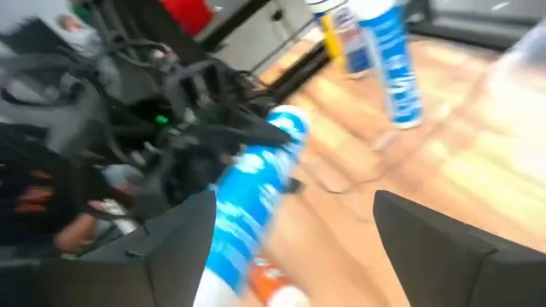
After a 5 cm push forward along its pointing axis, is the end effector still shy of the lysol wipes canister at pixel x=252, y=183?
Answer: yes
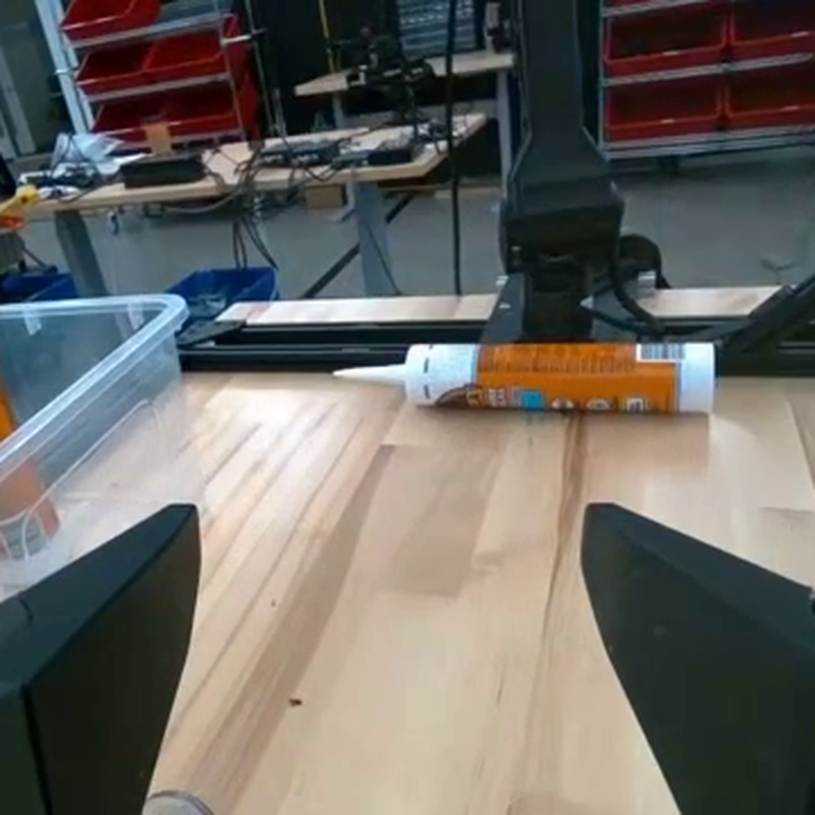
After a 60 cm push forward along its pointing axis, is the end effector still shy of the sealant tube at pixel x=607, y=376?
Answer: no
